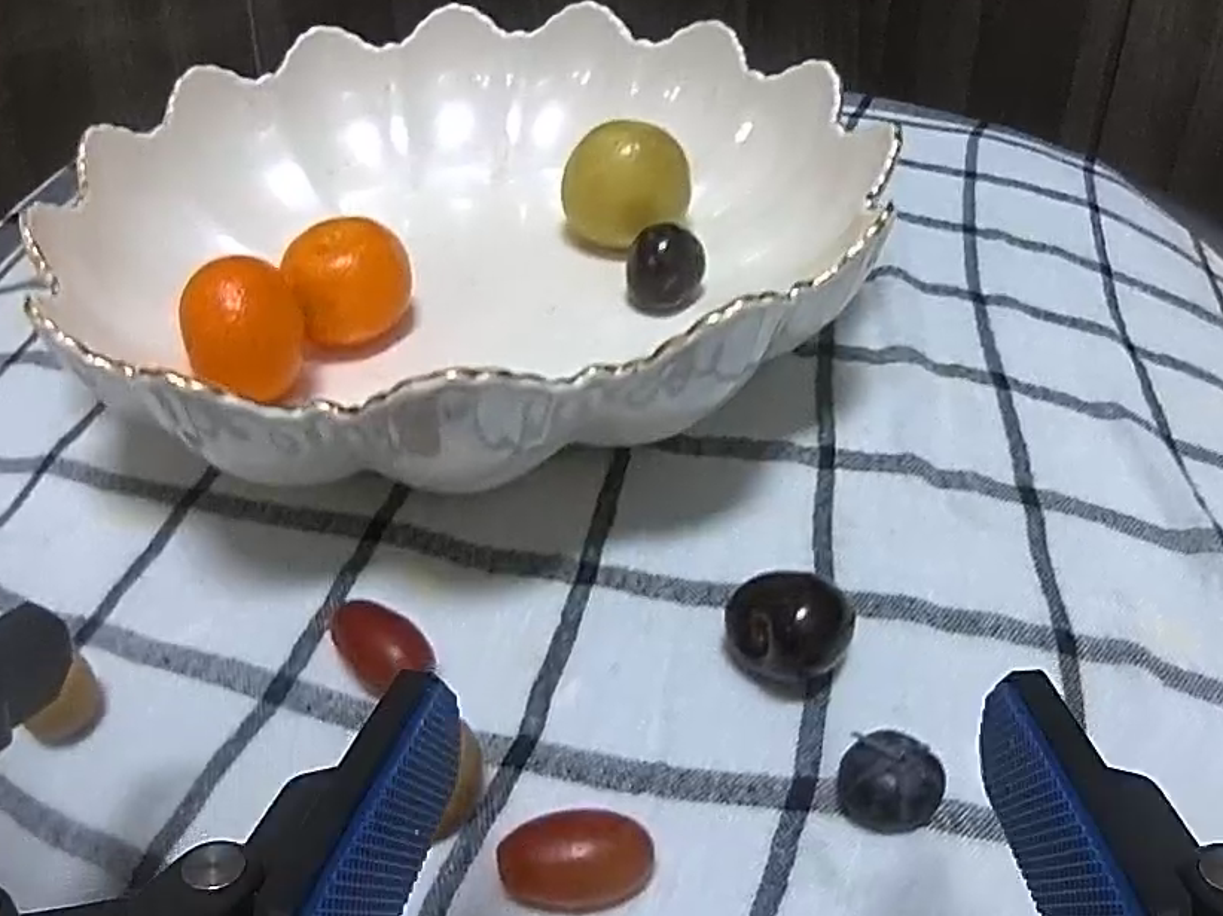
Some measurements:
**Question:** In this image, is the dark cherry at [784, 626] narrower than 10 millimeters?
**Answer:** no

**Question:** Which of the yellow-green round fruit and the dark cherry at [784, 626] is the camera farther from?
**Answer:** yellow-green round fruit

